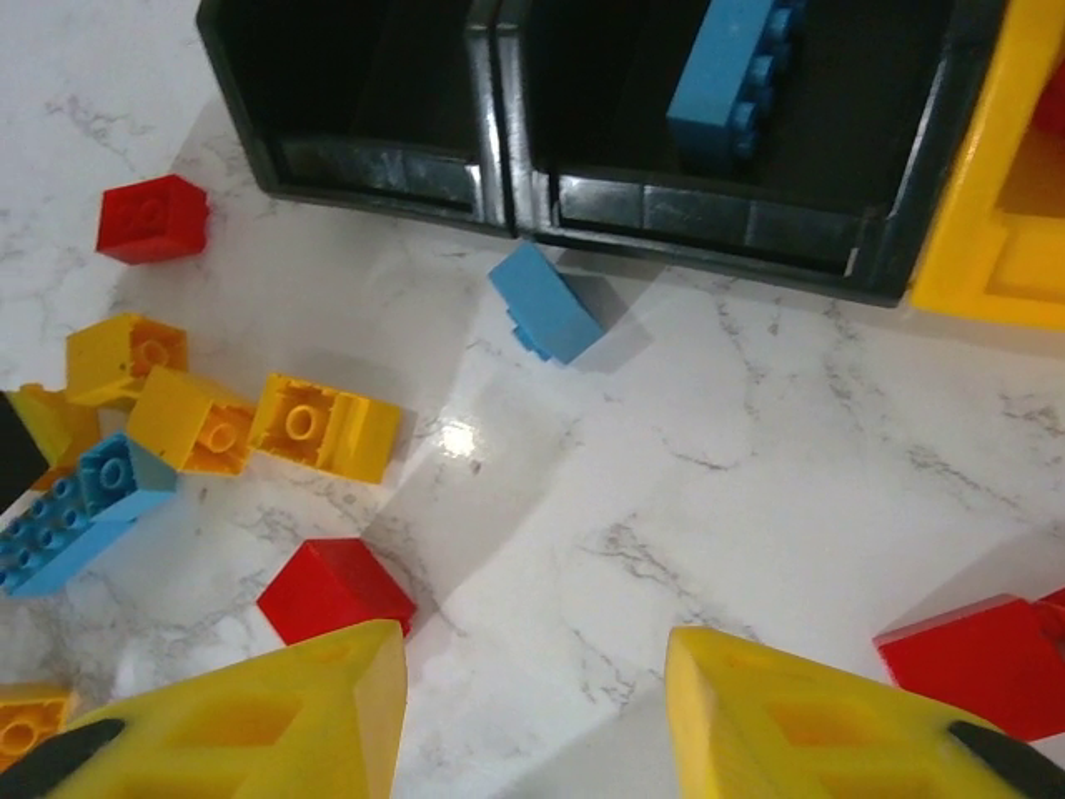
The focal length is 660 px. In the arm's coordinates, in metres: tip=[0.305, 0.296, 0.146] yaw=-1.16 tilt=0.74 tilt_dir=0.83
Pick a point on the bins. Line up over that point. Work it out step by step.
Bins: pixel (501, 100)
Going straight down, the gripper lands at: (680, 602)
Error right in the picture ≈ -0.034 m
Error up in the picture ≈ 0.145 m
Picture right, in the arm's axes = (cos(yaw), sin(yaw)) = (cos(-1.16), sin(-1.16)) = (0.399, -0.917)
Picture up, in the arm's axes = (-sin(yaw), cos(yaw)) = (0.917, 0.399)
Move = error right × picture right + error up × picture up = -0.034 × (0.399, -0.917) + 0.145 × (0.917, 0.399) = (0.119, 0.089) m
New position = tip + move = (0.305, 0.296) + (0.119, 0.089) = (0.424, 0.385) m
Length of the move = √(0.119² + 0.089²) = 0.149 m
Lined up already (within 0.02 m)? 0.149 ≥ 0.02, so no
